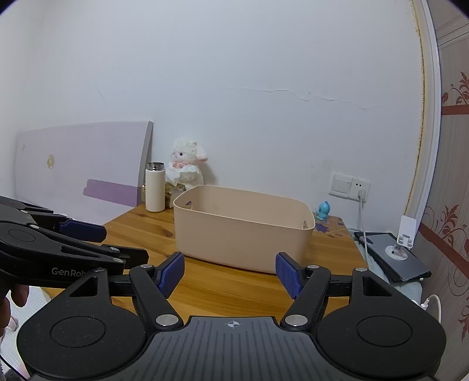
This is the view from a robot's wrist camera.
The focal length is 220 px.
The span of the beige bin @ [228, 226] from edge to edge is 27.0 centimetres.
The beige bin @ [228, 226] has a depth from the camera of 40.7 centimetres.
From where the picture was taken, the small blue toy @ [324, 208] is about 76.8 centimetres away.
